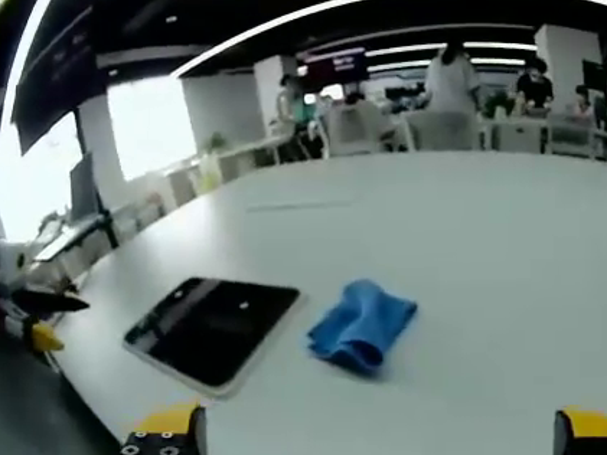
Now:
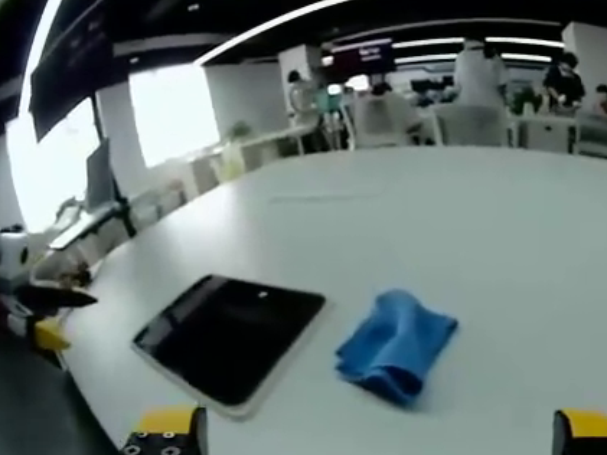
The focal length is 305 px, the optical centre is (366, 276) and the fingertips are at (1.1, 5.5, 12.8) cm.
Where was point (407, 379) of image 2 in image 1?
[369, 351]
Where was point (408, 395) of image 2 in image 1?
[371, 365]
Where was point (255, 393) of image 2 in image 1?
[237, 375]
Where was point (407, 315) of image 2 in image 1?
[370, 300]
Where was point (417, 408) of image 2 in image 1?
[380, 378]
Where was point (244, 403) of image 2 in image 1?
[227, 384]
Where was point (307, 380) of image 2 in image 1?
[283, 361]
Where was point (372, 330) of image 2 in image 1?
[340, 314]
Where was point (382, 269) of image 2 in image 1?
[351, 265]
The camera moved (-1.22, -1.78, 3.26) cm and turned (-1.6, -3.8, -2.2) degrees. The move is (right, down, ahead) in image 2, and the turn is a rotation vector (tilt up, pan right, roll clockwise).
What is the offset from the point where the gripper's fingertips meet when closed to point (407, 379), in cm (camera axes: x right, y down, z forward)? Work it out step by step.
Same point in image 1: (369, 351)
Lens distortion: too large to triangulate
Estimated depth ~ 19.7 cm
Right of the camera ~ 2.7 cm
Down from the camera ~ 7.0 cm
From the fingertips = (right, down, depth) - fingertips = (2.7, 7.0, 19.7) - (1.1, 5.5, 12.8) = (1.6, 1.5, 6.9) cm
Would the fingertips close on that exact spot? no
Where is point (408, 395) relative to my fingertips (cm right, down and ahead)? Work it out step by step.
Same point in image 1: (371, 365)
Lens distortion: too large to triangulate
Estimated depth ~ 19.5 cm
Right of the camera ~ 2.9 cm
Down from the camera ~ 8.1 cm
From the fingertips = (right, down, depth) - fingertips = (2.9, 8.1, 19.5) - (1.1, 5.5, 12.8) = (1.8, 2.6, 6.7) cm
Would the fingertips close on that exact spot? no
